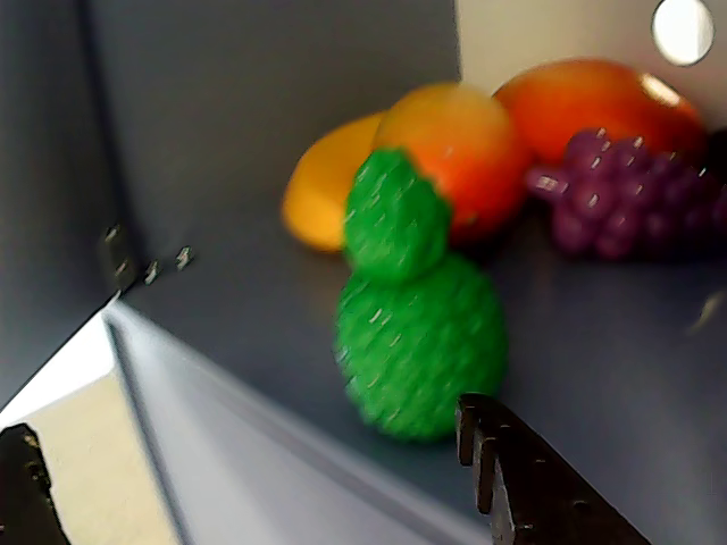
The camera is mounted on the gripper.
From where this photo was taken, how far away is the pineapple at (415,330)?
About 17.6 cm from the camera.
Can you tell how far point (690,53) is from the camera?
29.9 cm, roughly.
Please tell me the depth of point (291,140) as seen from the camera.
Looks like 35.0 cm.
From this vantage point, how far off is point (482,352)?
It's about 17.9 cm away.
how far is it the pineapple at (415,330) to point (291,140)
The distance is about 19.7 cm.
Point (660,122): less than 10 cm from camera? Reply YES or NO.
NO
